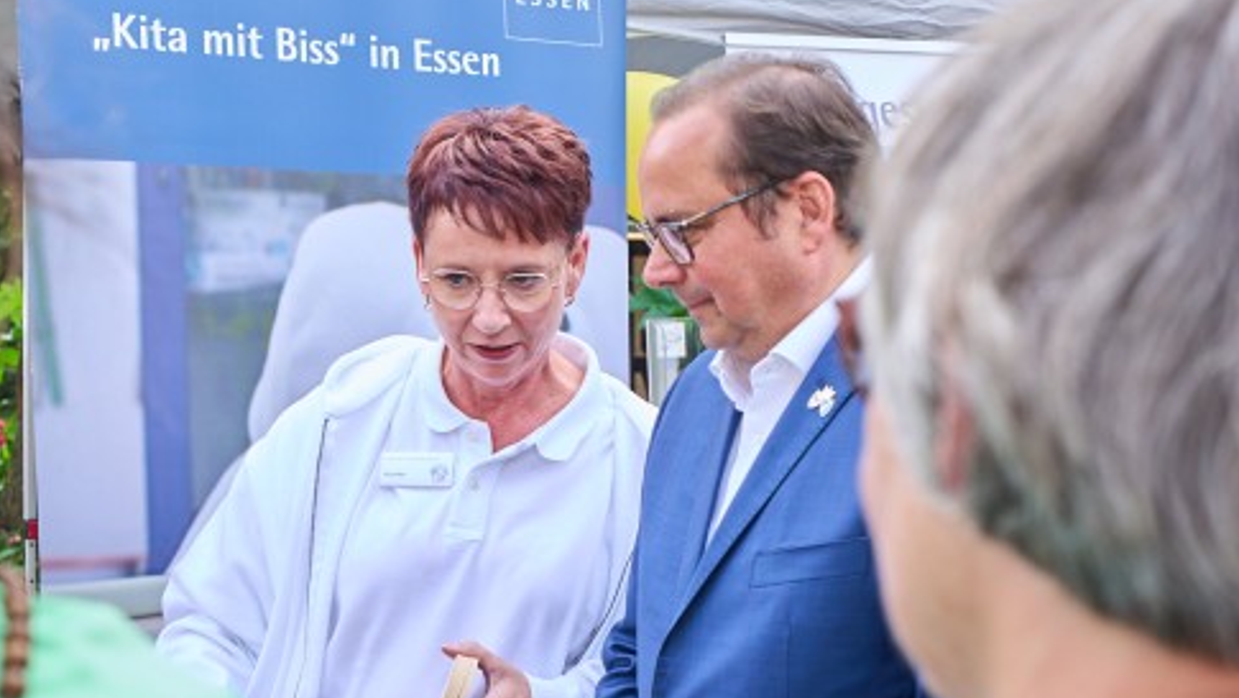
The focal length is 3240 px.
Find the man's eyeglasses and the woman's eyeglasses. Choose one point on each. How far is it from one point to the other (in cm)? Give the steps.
Man's eyeglasses: at (680, 226), depth ~ 295.8 cm
Woman's eyeglasses: at (473, 290), depth ~ 309.2 cm
Gap across the image ~ 20.0 cm
Depth gap = 309.2 - 295.8 = 13.4 cm
Straight-line distance = sqrt(gap across the image**2 + depth gap**2) = sqrt(20.0**2 + 13.4**2) = 24.1 cm
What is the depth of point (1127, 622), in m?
1.634
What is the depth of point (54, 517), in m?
3.283
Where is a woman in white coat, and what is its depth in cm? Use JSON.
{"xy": [443, 522], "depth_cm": 310.2}
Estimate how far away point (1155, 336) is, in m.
1.599
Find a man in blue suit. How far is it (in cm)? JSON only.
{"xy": [760, 579], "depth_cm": 276.4}
